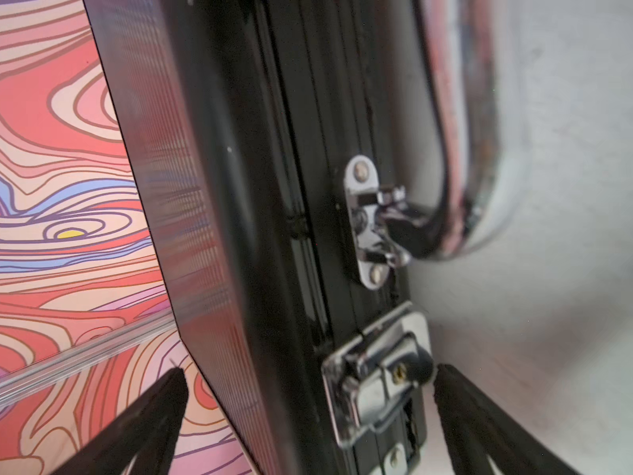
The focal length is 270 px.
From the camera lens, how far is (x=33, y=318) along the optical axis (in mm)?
456

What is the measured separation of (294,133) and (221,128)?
0.059ft

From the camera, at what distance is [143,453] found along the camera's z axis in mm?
77

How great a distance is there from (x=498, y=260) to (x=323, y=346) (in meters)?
0.068

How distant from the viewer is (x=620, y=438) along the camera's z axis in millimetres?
86

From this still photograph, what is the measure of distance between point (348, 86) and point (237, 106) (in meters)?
0.032

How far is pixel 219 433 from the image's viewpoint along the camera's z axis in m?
0.510

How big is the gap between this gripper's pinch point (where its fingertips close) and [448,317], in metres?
0.066

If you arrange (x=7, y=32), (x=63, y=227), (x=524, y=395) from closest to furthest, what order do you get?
(x=524, y=395), (x=7, y=32), (x=63, y=227)

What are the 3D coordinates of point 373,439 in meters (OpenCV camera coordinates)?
(0.019, 0.063, 0.091)

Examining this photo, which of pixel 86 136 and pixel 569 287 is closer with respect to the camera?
pixel 569 287

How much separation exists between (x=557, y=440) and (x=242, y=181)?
0.443 ft

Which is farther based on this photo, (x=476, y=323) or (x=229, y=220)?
(x=476, y=323)

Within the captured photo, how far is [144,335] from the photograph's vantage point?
1.959 feet

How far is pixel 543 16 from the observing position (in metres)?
0.073

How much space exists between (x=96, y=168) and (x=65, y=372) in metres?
0.409

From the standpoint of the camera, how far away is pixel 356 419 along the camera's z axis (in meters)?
0.078

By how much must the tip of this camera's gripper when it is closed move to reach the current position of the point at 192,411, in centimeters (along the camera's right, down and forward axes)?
(-24.4, 27.5, 42.6)

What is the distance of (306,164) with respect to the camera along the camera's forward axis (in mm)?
70

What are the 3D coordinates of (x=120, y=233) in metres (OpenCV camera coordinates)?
(-0.353, -0.007, 0.462)

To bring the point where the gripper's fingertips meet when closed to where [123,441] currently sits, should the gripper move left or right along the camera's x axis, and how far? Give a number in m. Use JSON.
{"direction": "left", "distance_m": 0.043}

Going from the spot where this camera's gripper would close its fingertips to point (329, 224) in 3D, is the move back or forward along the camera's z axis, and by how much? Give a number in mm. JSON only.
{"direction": "back", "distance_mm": 20}

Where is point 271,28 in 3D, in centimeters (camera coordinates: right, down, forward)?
(-1.1, -4.7, 6.2)

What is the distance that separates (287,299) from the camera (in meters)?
0.072

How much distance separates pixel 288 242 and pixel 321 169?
0.068 feet

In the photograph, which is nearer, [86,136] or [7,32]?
[7,32]

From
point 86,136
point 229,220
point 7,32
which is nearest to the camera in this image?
point 229,220
